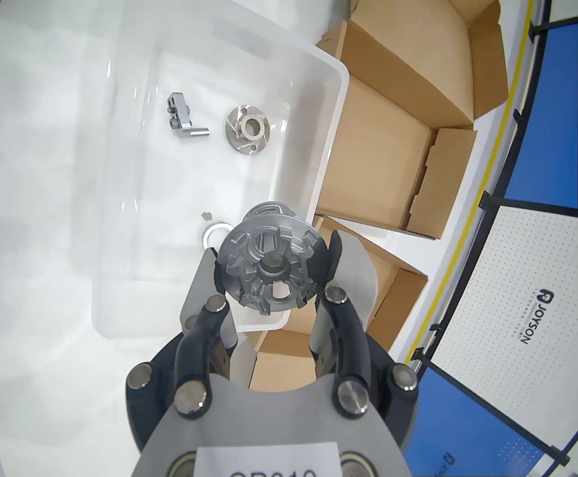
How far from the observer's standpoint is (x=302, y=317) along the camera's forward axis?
396mm

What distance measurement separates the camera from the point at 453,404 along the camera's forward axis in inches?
63.17

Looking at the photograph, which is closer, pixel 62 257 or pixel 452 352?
pixel 62 257

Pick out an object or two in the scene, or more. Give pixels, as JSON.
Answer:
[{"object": "clear bin", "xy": [336, 73]}]

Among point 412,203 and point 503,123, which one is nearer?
point 412,203

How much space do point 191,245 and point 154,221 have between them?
0.175ft

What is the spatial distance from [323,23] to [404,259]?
18.30 inches

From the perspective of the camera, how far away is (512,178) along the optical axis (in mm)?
1560

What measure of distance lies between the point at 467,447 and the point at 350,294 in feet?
8.16

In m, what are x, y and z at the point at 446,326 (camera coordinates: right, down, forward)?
(1.403, 0.769, 1.774)

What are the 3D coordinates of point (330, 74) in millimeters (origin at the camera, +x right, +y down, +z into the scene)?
(48, -158, 206)

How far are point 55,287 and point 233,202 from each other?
229 mm

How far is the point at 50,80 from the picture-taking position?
0.659 feet

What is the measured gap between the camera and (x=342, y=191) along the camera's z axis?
14.24 inches

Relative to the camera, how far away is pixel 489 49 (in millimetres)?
342

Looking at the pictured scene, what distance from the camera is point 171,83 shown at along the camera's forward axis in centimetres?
23.7

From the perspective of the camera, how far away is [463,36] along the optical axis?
14.09 inches

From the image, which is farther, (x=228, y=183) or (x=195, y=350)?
(x=228, y=183)
